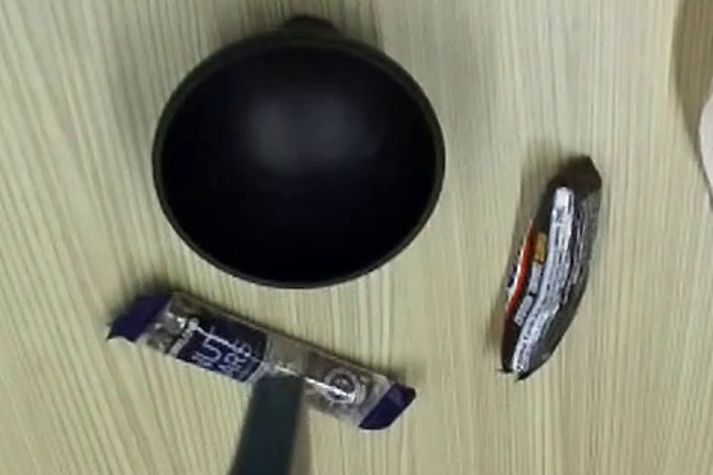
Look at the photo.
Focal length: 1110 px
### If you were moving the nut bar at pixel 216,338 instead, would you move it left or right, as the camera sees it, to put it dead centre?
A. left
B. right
B

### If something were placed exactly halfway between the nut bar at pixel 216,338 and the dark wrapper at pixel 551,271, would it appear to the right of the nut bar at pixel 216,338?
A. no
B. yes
B

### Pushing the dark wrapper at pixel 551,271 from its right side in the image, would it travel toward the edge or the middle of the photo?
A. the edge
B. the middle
B

